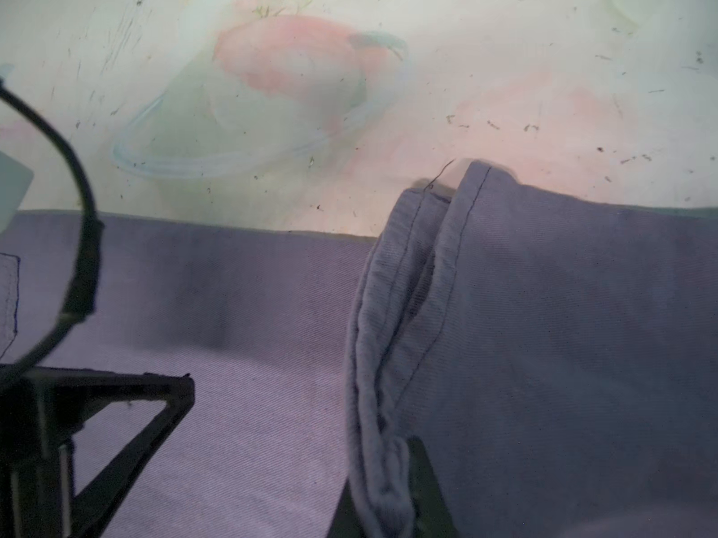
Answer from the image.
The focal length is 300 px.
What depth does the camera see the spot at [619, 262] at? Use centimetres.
14.7 centimetres

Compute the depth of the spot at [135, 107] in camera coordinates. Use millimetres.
308 millimetres

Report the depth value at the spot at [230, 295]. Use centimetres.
23.1 centimetres

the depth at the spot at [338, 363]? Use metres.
0.195 metres

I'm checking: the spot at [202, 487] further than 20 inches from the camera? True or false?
False

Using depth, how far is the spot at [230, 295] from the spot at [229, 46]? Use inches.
8.5 inches

